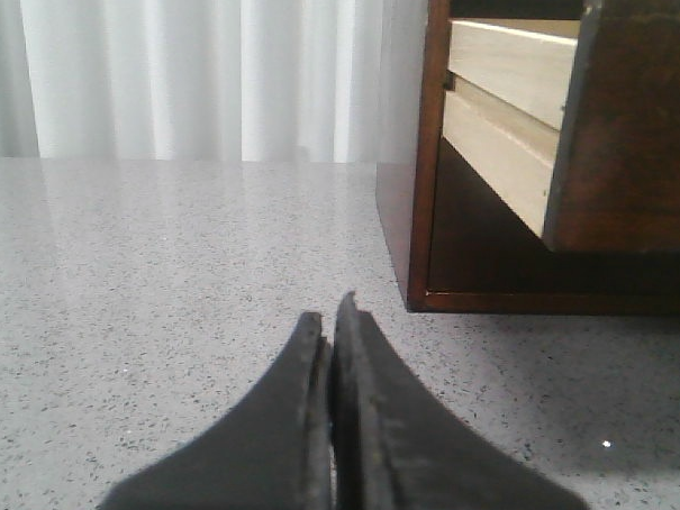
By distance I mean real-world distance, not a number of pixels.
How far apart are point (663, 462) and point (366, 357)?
20.2 centimetres

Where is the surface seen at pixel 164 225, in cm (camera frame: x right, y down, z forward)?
(-16.3, -2.8, 51.1)

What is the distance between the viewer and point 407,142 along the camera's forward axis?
0.358m

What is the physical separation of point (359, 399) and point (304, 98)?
682 millimetres

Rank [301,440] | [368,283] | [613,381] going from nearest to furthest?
[301,440] < [613,381] < [368,283]

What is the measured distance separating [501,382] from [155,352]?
18.8 cm

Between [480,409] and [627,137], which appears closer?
[627,137]

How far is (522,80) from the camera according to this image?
0.198 meters

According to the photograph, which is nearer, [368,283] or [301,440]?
[301,440]

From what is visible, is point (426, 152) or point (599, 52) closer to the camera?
point (599, 52)

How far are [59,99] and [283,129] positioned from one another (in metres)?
0.296

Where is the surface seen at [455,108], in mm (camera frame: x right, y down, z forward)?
(62, -79, 293)

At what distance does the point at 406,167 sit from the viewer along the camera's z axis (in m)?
0.363

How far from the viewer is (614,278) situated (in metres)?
0.351

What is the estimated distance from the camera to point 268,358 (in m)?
0.307

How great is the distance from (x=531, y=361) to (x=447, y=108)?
5.83 inches

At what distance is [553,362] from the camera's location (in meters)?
0.309

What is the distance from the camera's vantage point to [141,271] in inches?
16.29

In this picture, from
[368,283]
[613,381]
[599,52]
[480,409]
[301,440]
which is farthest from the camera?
[368,283]

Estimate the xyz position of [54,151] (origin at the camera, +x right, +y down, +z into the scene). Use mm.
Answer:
(-388, -142, 748)

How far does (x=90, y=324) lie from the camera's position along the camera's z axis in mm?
340

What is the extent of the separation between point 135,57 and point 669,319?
656 mm

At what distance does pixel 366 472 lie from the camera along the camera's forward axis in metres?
0.076
